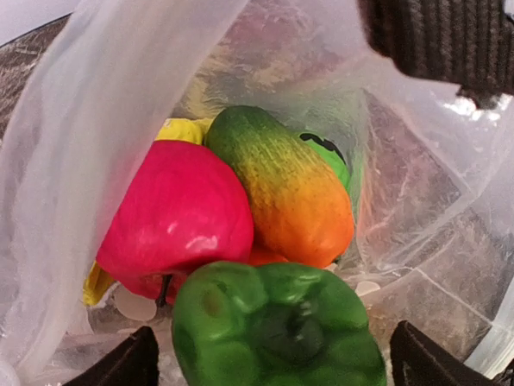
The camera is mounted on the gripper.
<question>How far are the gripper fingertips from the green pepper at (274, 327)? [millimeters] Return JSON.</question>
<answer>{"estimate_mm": 13}</answer>
